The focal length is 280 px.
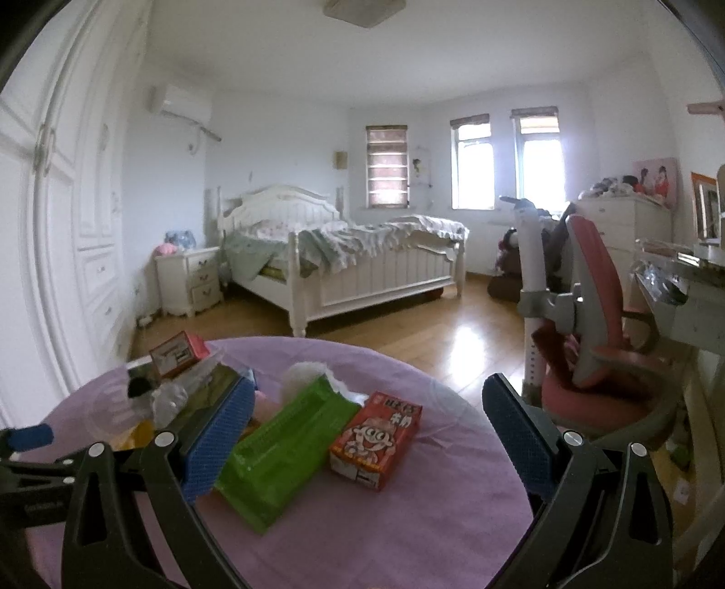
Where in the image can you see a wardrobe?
(58, 227)

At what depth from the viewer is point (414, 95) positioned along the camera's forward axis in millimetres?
3556

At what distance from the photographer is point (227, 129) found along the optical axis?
2.90m

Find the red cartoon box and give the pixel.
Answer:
[377,443]

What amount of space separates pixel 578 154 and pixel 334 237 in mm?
3099

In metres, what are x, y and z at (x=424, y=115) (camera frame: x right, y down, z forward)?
(1.033, -3.036, 4.028)

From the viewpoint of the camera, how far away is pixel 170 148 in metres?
2.20

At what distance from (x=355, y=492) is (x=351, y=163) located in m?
4.49

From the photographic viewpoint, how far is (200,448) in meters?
0.06

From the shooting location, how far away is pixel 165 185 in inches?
87.67

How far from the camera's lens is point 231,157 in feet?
9.97

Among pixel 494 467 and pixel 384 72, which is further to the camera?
pixel 384 72

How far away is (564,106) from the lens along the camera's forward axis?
224.0cm

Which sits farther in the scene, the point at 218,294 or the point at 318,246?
the point at 218,294

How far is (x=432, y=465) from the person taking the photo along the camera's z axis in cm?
16.3

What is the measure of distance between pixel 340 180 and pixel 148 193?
2751 mm

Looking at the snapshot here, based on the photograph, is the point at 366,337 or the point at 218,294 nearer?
the point at 366,337

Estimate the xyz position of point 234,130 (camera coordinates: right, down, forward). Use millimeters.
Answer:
(-1654, -2145, 2978)

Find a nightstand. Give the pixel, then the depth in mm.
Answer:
(190,281), 2245 mm

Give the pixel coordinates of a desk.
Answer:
[682, 300]

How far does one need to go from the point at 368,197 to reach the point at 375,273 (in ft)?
9.11

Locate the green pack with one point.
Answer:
[286, 450]

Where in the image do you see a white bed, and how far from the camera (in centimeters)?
[345, 259], 170.1 centimeters
